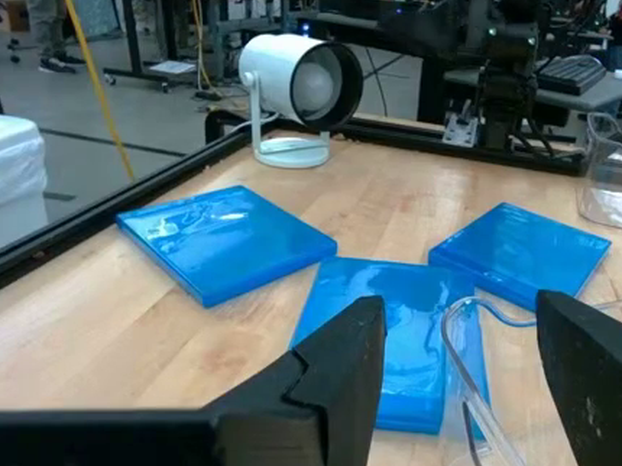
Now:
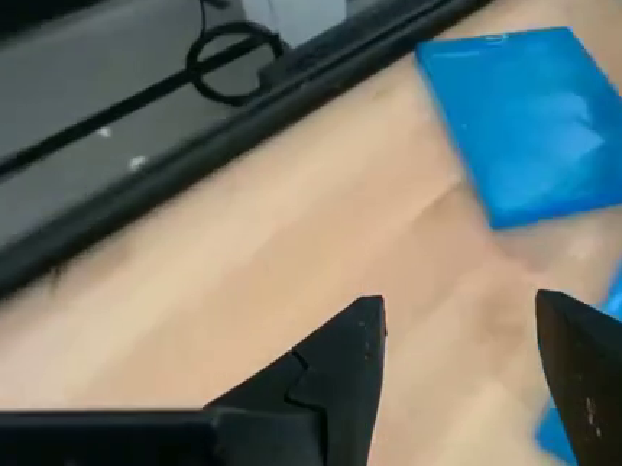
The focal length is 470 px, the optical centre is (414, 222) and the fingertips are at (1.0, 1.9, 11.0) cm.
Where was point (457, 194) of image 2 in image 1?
[172, 295]
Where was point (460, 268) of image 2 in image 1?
[184, 338]
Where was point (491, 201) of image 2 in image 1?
[201, 289]
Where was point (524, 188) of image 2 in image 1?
[227, 274]
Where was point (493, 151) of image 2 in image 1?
[199, 260]
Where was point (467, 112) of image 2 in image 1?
[172, 243]
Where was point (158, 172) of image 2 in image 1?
out of view
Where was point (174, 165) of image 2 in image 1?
out of view
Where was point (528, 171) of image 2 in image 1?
[229, 264]
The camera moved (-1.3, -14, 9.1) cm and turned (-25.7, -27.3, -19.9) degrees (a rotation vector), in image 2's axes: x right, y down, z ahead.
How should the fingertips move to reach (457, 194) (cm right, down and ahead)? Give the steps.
In image 1: (172, 295)
Lens distortion: small
Without the rotation = (172, 295) rotated by (25.7, 27.3, 19.9) degrees = (434, 38)
Disparity in y = 38 − 194 = -156 px
Pixels from centre = 38 − 222 = -184 px
Depth = (focal length × move down − pixels from centre × move ahead) ÷ disparity = (470 × (-14) − (-184) × 9.1) ÷ (-156) = (-6580 − (-1674.4)) ÷ (-156) = -4905.6 ÷ (-156) = 31.4 cm
Right of the camera = (x − centre x) × depth ÷ focal length = (457 − 414) × 31.4 ÷ 470 = 2.9 cm
Down from the camera = (y − centre y) × depth ÷ focal length = (194 − 222) × 31.4 ÷ 470 = -1.9 cm
Offset = (right, down, depth) − fingertips = (2.9, -1.9, 31.4) − (1.0, 1.9, 11.0) = (1.9, -3.8, 20.4) cm
Is that point where the fingertips would close? no
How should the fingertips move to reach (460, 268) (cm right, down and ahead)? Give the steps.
In image 1: (184, 338)
Lens distortion: small
Without the rotation = (184, 338) rotated by (25.7, 27.3, 19.9) degrees = (434, 82)
Disparity in y = 82 − 268 = -186 px
Pixels from centre = 82 − 222 = -140 px
Depth = (focal length × move down − pixels from centre × move ahead) ÷ disparity = (470 × (-14) − (-140) × 9.1) ÷ (-186) = (-6580 − (-1274)) ÷ (-186) = -5306 ÷ (-186) = 28.5 cm
Right of the camera = (x − centre x) × depth ÷ focal length = (460 − 414) × 28.5 ÷ 470 = 2.8 cm
Down from the camera = (y − centre y) × depth ÷ focal length = (268 − 222) × 28.5 ÷ 470 = 2.8 cm
Offset = (right, down, depth) − fingertips = (2.8, 2.8, 28.5) − (1.0, 1.9, 11.0) = (1.8, 0.9, 17.5) cm
Is that point where the fingertips would close? no
